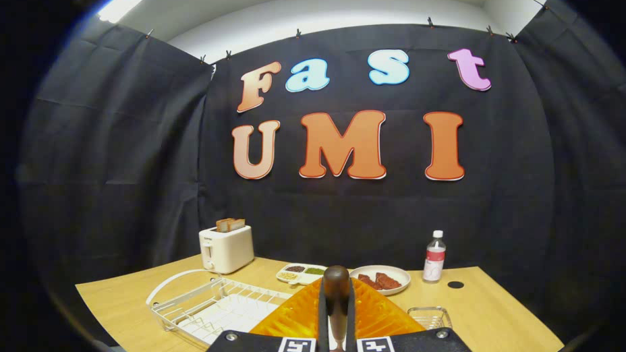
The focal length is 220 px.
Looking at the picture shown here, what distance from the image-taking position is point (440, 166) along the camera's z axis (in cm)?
69.4

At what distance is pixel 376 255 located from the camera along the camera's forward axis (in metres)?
0.74

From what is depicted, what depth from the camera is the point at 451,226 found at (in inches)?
25.94

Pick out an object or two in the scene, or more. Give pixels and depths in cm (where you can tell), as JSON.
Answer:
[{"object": "dark brown spoon", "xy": [336, 282]}, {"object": "small bottle", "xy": [434, 257], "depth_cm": 52.3}, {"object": "ribbed orange plate", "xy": [292, 321], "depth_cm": 7.8}, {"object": "white wire dish rack", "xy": [201, 304]}, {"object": "white toaster", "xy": [226, 247], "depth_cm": 61.7}, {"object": "wooden table", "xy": [498, 328]}]

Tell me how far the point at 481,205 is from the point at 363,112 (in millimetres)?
607

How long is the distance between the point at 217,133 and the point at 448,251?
48.58 inches

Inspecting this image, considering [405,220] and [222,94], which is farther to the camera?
[222,94]

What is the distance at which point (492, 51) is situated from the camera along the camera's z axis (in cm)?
62.3

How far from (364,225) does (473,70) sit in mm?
915

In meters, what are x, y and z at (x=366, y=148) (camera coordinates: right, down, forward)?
(0.196, -0.121, 0.796)

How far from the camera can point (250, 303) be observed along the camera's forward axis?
16.67 inches

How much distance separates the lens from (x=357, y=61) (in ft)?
2.85

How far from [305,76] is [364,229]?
0.82 meters

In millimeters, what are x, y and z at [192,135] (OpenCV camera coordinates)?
(-665, -258, 1071)

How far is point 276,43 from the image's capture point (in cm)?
106.4

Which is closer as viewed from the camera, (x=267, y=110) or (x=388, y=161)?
(x=388, y=161)

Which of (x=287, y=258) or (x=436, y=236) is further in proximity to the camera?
(x=287, y=258)

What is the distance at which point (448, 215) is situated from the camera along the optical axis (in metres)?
0.67
